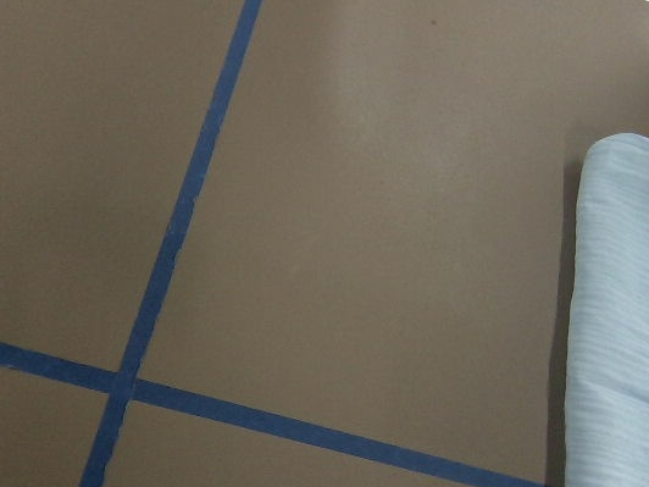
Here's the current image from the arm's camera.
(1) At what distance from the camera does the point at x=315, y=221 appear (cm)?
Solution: That's 31.9 cm.
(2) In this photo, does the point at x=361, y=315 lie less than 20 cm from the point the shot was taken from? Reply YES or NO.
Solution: NO.
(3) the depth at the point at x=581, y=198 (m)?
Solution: Roughly 0.392 m from the viewpoint.
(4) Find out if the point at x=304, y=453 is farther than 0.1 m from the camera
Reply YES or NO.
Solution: YES.
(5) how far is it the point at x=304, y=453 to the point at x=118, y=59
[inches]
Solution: ~9.1 in
